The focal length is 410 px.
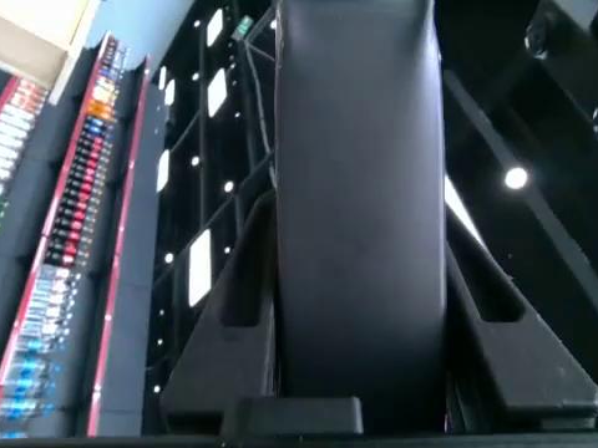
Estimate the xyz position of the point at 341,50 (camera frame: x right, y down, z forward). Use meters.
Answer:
(0.009, -0.034, 0.080)

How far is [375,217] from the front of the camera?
0.263 feet

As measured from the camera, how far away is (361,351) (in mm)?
82

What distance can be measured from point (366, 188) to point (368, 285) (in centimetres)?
1.9

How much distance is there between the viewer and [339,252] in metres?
0.081

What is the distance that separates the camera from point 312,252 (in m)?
0.081

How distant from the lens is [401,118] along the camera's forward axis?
8.0 centimetres

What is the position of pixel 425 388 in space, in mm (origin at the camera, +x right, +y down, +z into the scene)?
(26, 34, 82)

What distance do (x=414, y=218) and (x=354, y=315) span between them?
0.074 feet

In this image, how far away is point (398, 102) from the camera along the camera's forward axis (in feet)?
0.261

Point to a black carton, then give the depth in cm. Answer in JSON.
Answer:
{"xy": [354, 187], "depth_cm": 8.0}

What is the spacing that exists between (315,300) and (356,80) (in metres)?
0.044

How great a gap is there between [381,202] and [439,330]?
0.028 meters

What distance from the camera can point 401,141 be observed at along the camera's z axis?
0.080m

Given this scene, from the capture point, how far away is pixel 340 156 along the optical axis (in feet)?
0.264
